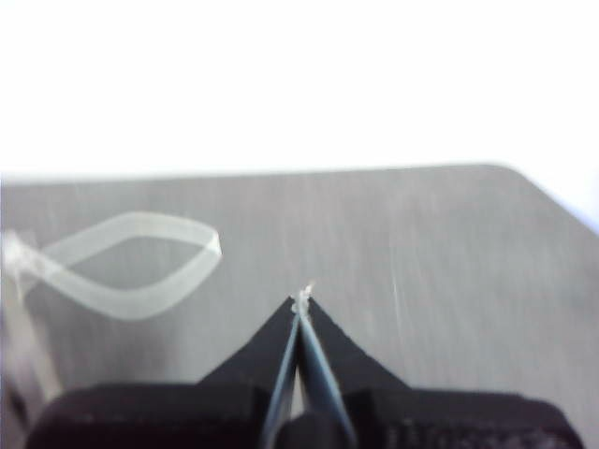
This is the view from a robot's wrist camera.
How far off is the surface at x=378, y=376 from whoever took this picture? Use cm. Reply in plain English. Maybe 8.5cm.
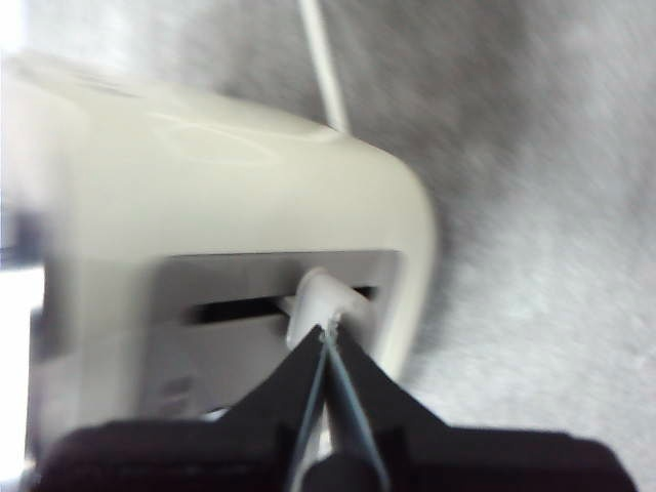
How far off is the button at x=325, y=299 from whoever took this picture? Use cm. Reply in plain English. Maybe 13.6cm.
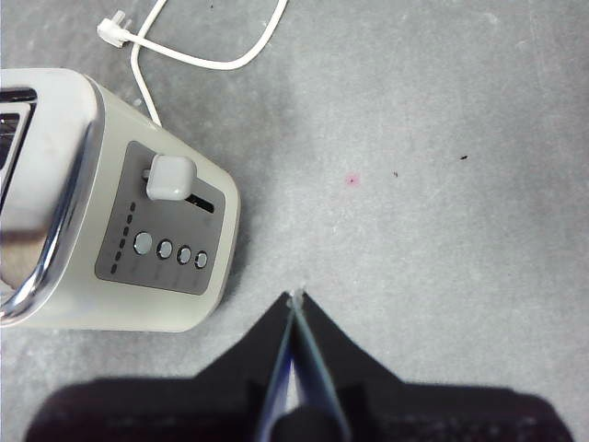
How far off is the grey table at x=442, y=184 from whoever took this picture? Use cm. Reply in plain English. Maybe 32.4cm.
